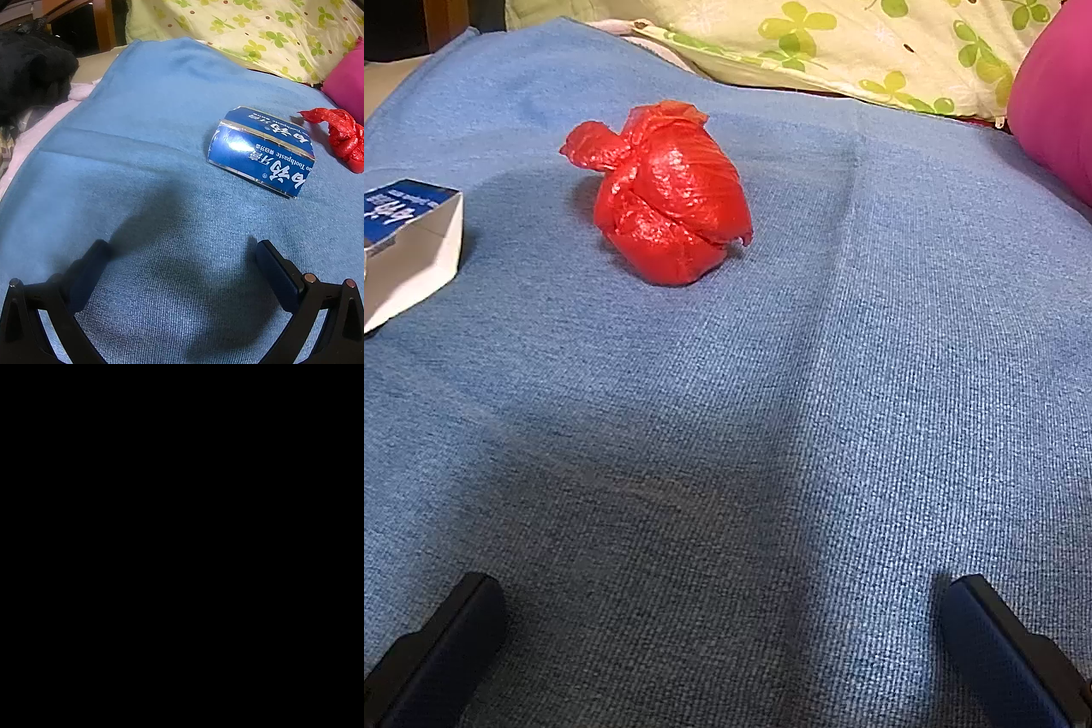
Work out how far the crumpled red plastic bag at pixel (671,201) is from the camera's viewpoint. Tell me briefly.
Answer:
I'd estimate 17.9 centimeters.
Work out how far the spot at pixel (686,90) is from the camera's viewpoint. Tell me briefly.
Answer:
I'd estimate 50.4 centimeters.
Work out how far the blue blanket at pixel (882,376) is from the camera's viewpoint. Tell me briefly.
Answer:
I'd estimate 15.7 centimeters.
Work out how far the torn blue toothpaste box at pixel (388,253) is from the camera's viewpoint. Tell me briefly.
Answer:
I'd estimate 18.6 centimeters.
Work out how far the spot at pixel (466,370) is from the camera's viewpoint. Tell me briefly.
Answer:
I'd estimate 16.5 centimeters.
